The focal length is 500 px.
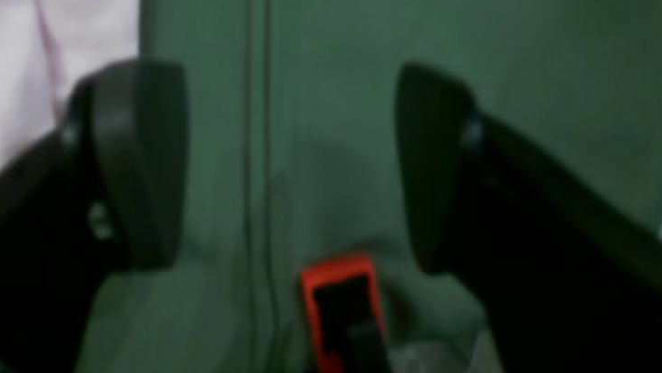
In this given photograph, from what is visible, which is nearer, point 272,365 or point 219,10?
point 219,10

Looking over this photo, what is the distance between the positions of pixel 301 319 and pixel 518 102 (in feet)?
0.398

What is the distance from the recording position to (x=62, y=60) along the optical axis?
0.144 m

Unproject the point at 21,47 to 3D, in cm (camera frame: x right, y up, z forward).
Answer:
(-9.3, 4.1, 13.9)

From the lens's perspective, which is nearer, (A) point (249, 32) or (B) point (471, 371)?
(A) point (249, 32)

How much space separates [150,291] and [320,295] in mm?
62

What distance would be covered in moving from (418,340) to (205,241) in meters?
0.102

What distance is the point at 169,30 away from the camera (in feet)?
0.501

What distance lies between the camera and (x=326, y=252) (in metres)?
0.194

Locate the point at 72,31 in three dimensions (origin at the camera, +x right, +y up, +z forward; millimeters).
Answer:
(-79, 47, 143)

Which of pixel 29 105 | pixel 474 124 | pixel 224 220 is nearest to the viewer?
pixel 474 124

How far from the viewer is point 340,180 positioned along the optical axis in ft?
0.615

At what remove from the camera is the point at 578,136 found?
0.218 meters

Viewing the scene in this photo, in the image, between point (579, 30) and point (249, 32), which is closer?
point (249, 32)

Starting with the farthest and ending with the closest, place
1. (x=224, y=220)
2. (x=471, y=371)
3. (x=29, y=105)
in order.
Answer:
(x=471, y=371) > (x=224, y=220) > (x=29, y=105)

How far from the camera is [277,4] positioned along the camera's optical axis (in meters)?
0.161

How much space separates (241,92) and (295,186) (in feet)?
0.131

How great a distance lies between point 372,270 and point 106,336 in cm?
10.0

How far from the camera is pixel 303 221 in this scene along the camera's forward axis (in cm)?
18.7

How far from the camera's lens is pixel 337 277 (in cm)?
19.4

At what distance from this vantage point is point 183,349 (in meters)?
0.187

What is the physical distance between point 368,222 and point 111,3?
4.71 inches

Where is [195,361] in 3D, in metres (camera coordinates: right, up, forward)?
(-0.051, -0.065, 0.190)
